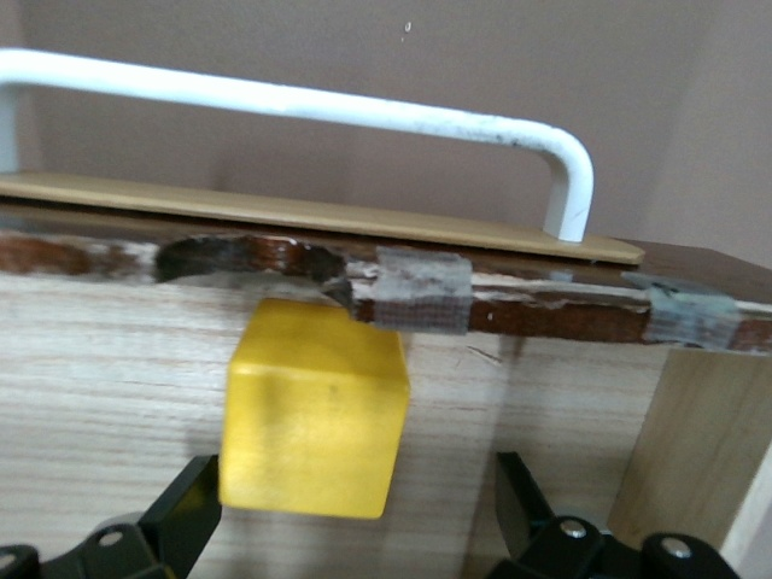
(1) If you slide a sheet of paper down over the printed photo from its top edge, which of the block at (315, 409) or the handle gets hidden first?
Solution: the handle
(2) Cropping away the lower part of the picture bit by bit, which of the block at (315, 409) or the handle is the last to remain?
Solution: the handle
